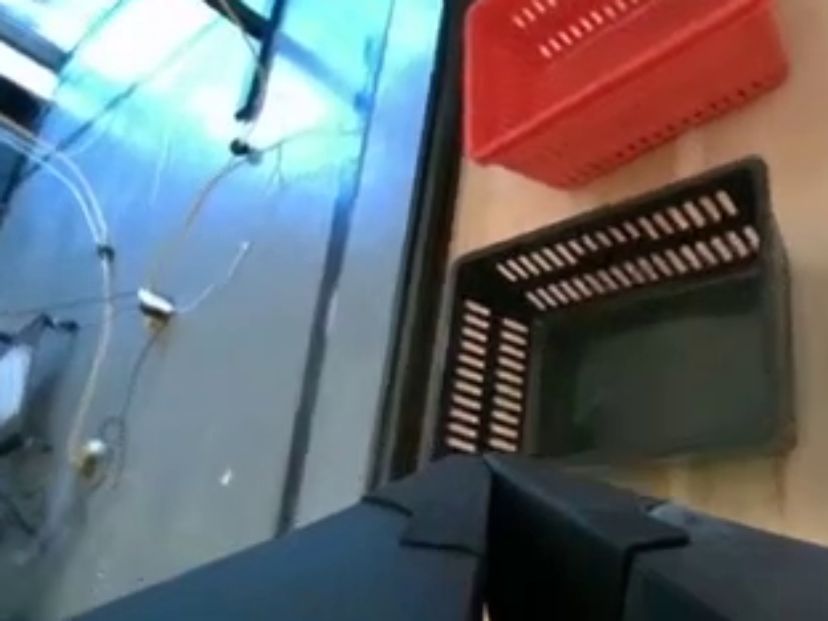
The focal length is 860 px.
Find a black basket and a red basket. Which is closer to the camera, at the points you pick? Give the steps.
Black basket: pixel (619, 362), depth ~ 40.4 cm
Red basket: pixel (595, 14), depth ~ 46.4 cm
Comparison: 40.4 < 46.4
Closer to the camera: black basket
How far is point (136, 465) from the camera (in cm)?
284.3
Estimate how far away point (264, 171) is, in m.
2.962
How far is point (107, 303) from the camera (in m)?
3.560
